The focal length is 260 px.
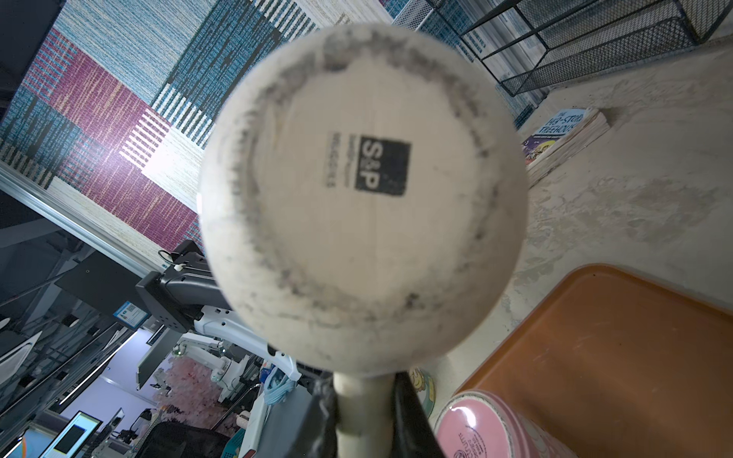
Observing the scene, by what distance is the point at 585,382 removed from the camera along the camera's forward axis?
257 mm

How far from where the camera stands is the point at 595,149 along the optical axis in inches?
16.73

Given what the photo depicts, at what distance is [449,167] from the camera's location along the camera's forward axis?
5.3 centimetres

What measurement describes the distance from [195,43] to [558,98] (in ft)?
2.787

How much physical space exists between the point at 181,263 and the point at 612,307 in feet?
1.853

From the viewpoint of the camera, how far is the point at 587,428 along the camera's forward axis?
0.237m

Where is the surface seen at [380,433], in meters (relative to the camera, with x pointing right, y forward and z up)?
(0.004, 0.062, -0.047)

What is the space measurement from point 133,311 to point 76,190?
0.350 metres

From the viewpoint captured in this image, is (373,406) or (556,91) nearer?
(373,406)

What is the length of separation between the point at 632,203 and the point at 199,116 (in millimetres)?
830

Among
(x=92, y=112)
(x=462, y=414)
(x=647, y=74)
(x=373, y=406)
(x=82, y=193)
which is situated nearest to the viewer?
(x=373, y=406)

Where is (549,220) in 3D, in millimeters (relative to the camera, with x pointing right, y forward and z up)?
(301, 412, 7)

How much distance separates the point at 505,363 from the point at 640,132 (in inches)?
14.74

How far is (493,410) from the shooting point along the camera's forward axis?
197mm

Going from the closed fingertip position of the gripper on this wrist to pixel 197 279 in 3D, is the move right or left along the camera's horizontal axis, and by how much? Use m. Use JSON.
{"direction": "left", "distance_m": 0.236}

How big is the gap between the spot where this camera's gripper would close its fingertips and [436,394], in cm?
36.6

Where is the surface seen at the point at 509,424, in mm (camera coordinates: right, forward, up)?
(105, 183, -133)

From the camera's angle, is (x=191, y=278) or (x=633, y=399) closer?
(x=633, y=399)

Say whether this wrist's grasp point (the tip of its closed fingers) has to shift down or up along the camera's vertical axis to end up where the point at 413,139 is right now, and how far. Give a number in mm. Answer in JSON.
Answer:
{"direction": "up", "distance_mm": 67}

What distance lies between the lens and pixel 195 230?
695mm

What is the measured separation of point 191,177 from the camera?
65.9 centimetres

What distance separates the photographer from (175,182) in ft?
2.158

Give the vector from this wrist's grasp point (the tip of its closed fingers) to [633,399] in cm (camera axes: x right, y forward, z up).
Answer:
(23.9, 13.0, -9.2)

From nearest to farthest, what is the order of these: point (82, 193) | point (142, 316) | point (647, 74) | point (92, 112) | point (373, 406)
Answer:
point (373, 406) < point (647, 74) < point (92, 112) < point (82, 193) < point (142, 316)

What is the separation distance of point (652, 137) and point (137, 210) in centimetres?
103.5

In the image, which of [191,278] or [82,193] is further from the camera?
[82,193]

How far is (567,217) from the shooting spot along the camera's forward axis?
388 mm
